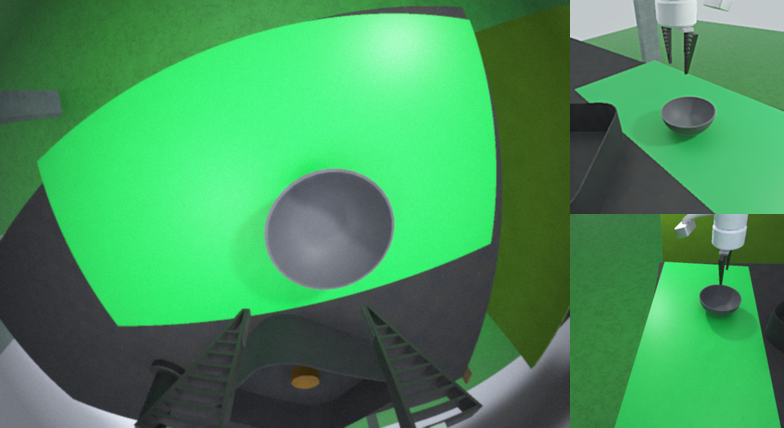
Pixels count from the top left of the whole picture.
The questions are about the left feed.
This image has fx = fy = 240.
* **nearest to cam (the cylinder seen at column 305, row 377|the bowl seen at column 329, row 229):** The bowl.
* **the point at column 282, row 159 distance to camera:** 24.7 centimetres.
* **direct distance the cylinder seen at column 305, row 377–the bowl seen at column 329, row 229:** 28.0 centimetres.
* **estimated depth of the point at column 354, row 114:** 22.9 centimetres.
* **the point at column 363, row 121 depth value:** 23.2 centimetres.
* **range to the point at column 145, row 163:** 24.6 centimetres.
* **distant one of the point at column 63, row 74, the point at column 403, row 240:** The point at column 63, row 74.
